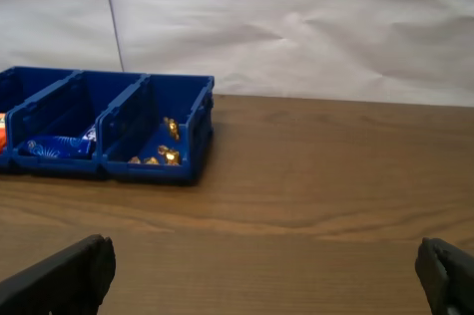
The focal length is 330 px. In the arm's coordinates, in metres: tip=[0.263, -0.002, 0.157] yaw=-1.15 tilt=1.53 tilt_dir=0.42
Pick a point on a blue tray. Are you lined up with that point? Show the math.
Blue tray: pixel (56, 101)
Going straight down, the gripper lands: below the picture
Offset right in the picture ≈ -0.273 m
Offset up in the picture ≈ 0.306 m
Picture right, in the arm's axes = (cos(yaw), sin(yaw)) = (cos(-1.15), sin(-1.15)) = (0.408, -0.913)
Picture up, in the arm's axes = (-sin(yaw), cos(yaw)) = (0.913, 0.408)
Move = offset right * picture right + offset up * picture up = -0.273 * (0.408, -0.913) + 0.306 * (0.913, 0.408) = (0.168, 0.374) m
Goal = tip + move = (0.263, -0.002) + (0.168, 0.374) = (0.431, 0.372) m
Length of the move = sqrt(0.168^2 + 0.374^2) = 0.410 m
Lined up (within 0.02 m)? 0.410 >= 0.02, so no
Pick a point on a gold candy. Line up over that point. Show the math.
Gold candy: pixel (172, 125)
Going straight down, the gripper lands: below the picture
Offset right in the picture ≈ -0.141 m
Offset up in the picture ≈ 0.346 m
Picture right, in the arm's axes = (cos(yaw), sin(yaw)) = (cos(-1.15), sin(-1.15)) = (0.408, -0.913)
Picture up, in the arm's axes = (-sin(yaw), cos(yaw)) = (0.913, 0.408)
Move = offset right * picture right + offset up * picture up = -0.141 * (0.408, -0.913) + 0.346 * (0.913, 0.408) = (0.258, 0.270) m
Goal = tip + move = (0.263, -0.002) + (0.258, 0.270) = (0.521, 0.268) m
Length of the move = sqrt(0.258^2 + 0.270^2) = 0.373 m
Lined up before moving (within 0.02 m)? 0.373 >= 0.02, so no
